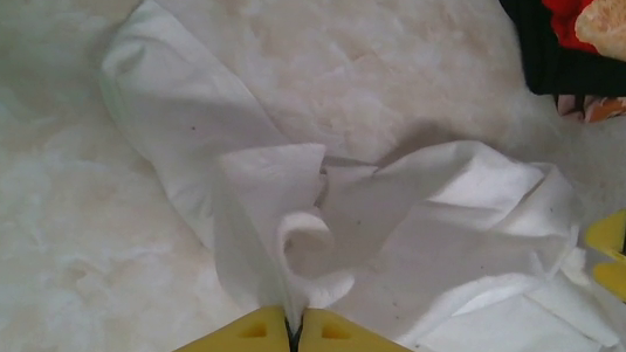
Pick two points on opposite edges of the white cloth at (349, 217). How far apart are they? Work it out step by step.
True size ≈ 44.9 cm
Endpoints: (117, 122), (604, 323)
Size in pixels = √((604 − 117)² + (323 − 122)²) = 527 px
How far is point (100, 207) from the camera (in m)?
0.314
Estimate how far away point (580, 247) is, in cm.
47.0
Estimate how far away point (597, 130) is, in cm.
55.0
